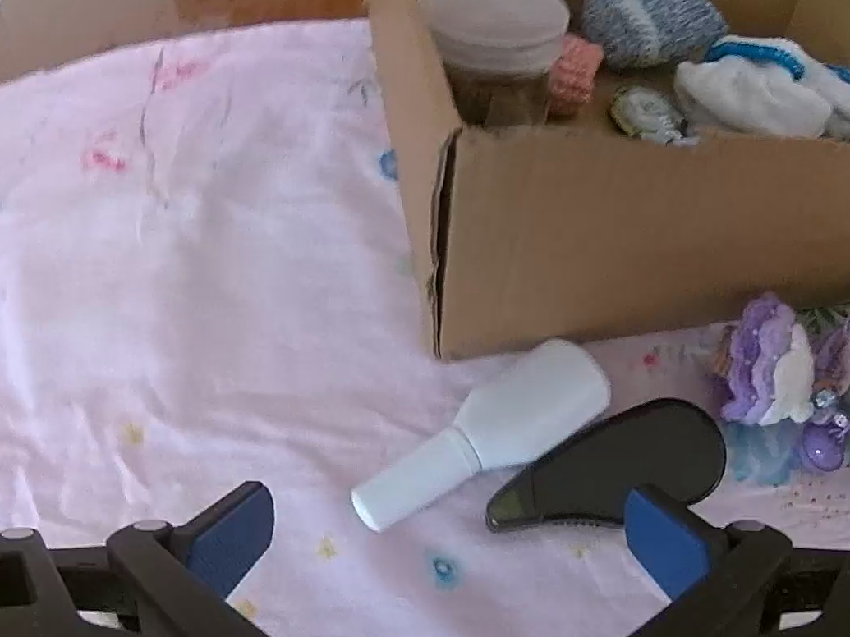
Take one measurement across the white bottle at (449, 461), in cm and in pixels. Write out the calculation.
Actual size: about 9.3 cm
Edge pixels: (362, 521), (595, 363)
Size in pixels = sqrt((595 - 362)^2 + (521 - 363)^2) = 282 px
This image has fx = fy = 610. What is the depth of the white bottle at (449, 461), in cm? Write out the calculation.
Distance from the camera = focal length * actual size / size in pixels = 610 * 9.3 / 282 = 20.1 cm
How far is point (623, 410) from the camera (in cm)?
21.5
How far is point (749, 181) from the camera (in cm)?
14.8
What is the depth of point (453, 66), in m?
0.187
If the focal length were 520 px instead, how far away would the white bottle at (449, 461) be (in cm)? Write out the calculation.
Distance from the camera = focal length * actual size / size in pixels = 520 * 9.3 / 282 = 17.1 cm
